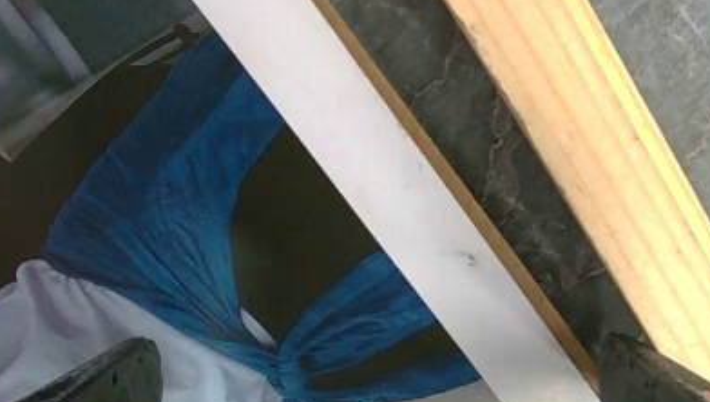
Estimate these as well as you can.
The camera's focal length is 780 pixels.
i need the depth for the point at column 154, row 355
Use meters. about 0.143 m
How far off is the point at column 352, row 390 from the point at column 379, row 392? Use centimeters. about 0.5 cm
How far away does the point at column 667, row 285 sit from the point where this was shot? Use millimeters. about 137 mm
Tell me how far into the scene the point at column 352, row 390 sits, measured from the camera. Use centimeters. about 15.1 cm
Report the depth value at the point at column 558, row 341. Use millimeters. about 144 mm
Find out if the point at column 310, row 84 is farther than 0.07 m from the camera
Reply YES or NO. YES
